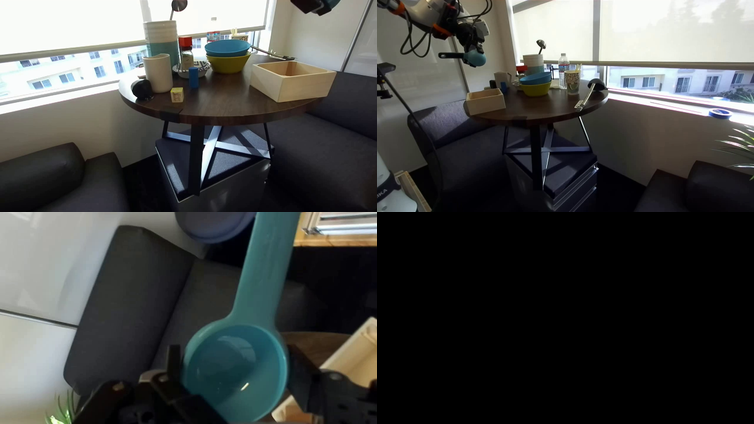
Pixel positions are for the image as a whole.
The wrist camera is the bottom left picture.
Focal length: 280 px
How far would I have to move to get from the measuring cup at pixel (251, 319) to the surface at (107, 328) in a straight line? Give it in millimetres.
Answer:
1530mm.
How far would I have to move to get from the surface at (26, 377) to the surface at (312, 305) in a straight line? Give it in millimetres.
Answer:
1660mm.
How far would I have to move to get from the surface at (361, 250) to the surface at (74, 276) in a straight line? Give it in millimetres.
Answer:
1552mm.
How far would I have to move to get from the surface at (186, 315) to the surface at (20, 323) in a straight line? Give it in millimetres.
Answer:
958mm.
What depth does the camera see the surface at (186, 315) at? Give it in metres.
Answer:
1.602m.
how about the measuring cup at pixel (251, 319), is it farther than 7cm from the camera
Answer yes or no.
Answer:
Yes.
